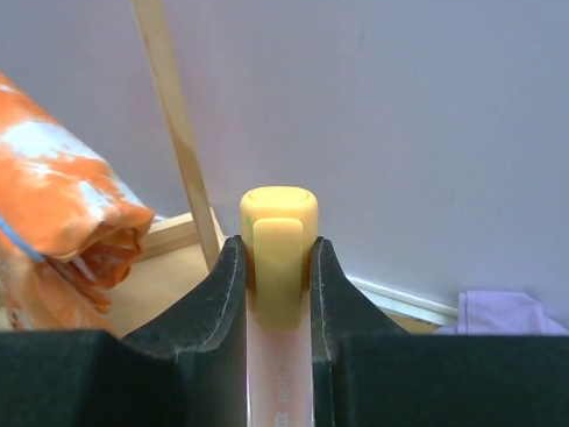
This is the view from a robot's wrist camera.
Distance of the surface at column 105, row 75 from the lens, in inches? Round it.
I'd say 21in.

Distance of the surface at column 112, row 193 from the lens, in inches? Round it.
I'd say 10in.

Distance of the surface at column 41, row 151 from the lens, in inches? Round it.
I'd say 11in.

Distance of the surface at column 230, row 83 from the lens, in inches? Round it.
I'd say 18in.

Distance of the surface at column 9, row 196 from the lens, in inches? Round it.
I'd say 9in.

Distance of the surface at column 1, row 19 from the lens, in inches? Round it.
I'd say 21in.

